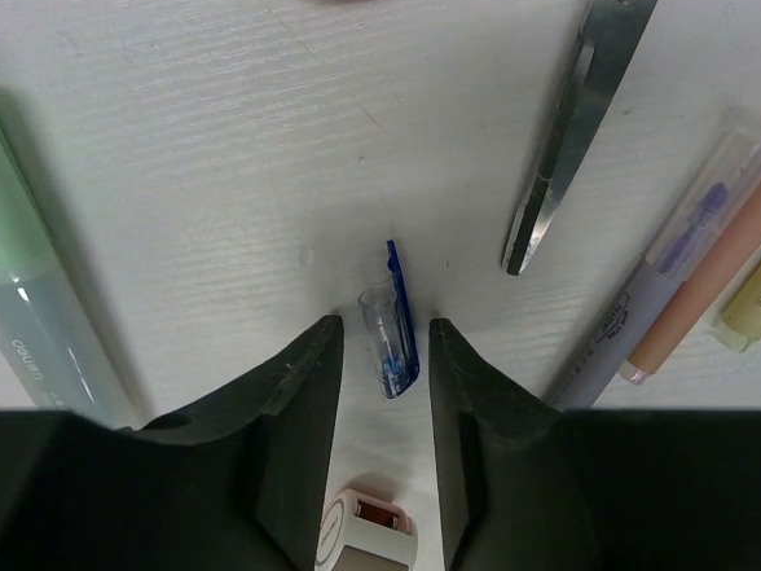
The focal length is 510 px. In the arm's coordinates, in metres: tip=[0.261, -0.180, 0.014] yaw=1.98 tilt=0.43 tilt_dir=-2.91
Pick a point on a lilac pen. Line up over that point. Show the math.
Lilac pen: pixel (673, 260)
Spot straight below the gripper: (383, 325)
Gap right in the picture ≈ 0.076 m
Gap up in the picture ≈ 0.025 m
Picture right, in the arm's axes = (cos(yaw), sin(yaw)) = (cos(1.98), sin(1.98)) = (-0.398, 0.917)
Picture up, in the arm's axes = (-sin(yaw), cos(yaw)) = (-0.917, -0.398)
Move = gap right · picture right + gap up · picture up = 0.076 · (-0.398, 0.917) + 0.025 · (-0.917, -0.398) = (-0.053, 0.060) m
Target = tip + move = (0.261, -0.180) + (-0.053, 0.060) = (0.208, -0.120) m
Length of the move = √((-0.053)² + 0.060²) = 0.080 m
Lined up before moving (within 0.02 m)? 0.080 ≥ 0.02, so no
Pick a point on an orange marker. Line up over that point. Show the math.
Orange marker: pixel (738, 241)
Spot straight below the gripper: (383, 325)
Gap right in the picture ≈ 0.092 m
Gap up in the picture ≈ 0.031 m
Picture right, in the arm's axes = (cos(yaw), sin(yaw)) = (cos(1.98), sin(1.98)) = (-0.398, 0.917)
Picture up, in the arm's axes = (-sin(yaw), cos(yaw)) = (-0.917, -0.398)
Move = gap right · picture right + gap up · picture up = 0.092 · (-0.398, 0.917) + 0.031 · (-0.917, -0.398) = (-0.065, 0.072) m
Target = tip + move = (0.261, -0.180) + (-0.065, 0.072) = (0.196, -0.108) m
Length of the move = √((-0.065)² + 0.072²) = 0.097 m
Lined up before moving (within 0.02 m)? 0.097 ≥ 0.02, so no
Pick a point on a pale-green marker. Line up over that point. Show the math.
Pale-green marker: pixel (39, 299)
Spot straight below the gripper: (383, 325)
Gap right in the picture ≈ -0.088 m
Gap up in the picture ≈ 0.018 m
Picture right, in the arm's axes = (cos(yaw), sin(yaw)) = (cos(1.98), sin(1.98)) = (-0.398, 0.917)
Picture up, in the arm's axes = (-sin(yaw), cos(yaw)) = (-0.917, -0.398)
Move = gap right · picture right + gap up · picture up = -0.088 · (-0.398, 0.917) + 0.018 · (-0.917, -0.398) = (0.019, -0.088) m
Target = tip + move = (0.261, -0.180) + (0.019, -0.088) = (0.280, -0.268) m
Length of the move = √(0.019² + (-0.088)²) = 0.090 m
Lined up before moving (within 0.02 m)? 0.090 ≥ 0.02, so no
